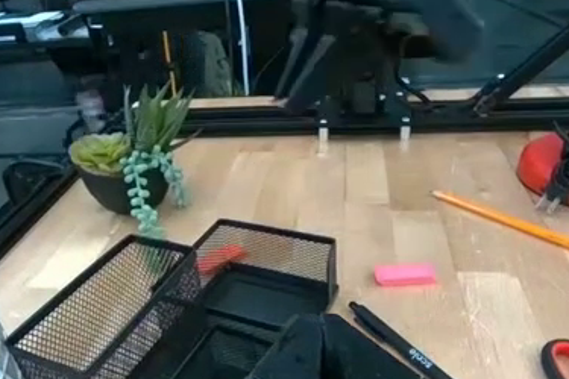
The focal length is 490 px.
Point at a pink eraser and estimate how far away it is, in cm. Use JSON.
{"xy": [399, 275], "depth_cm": 40.4}
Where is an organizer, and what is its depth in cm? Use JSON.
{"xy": [238, 290], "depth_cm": 41.2}
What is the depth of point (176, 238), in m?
0.488
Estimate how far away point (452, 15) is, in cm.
29.2
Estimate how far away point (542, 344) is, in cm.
33.7
